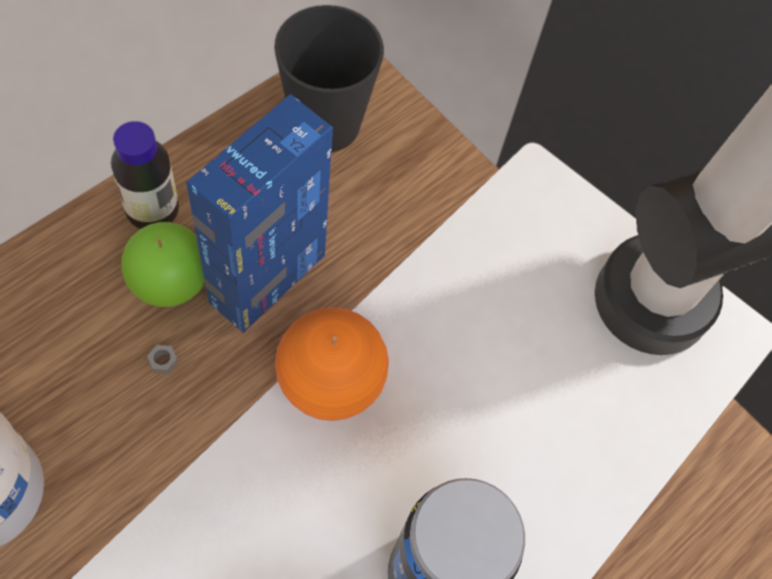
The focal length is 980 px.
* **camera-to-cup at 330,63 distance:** 82.9 centimeters.
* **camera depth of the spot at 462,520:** 57.3 centimeters.
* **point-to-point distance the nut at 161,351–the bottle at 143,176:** 13.3 centimeters.
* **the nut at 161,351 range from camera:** 74.4 centimeters.
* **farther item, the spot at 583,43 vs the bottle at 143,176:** The spot at 583,43.
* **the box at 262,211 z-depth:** 63.5 centimeters.
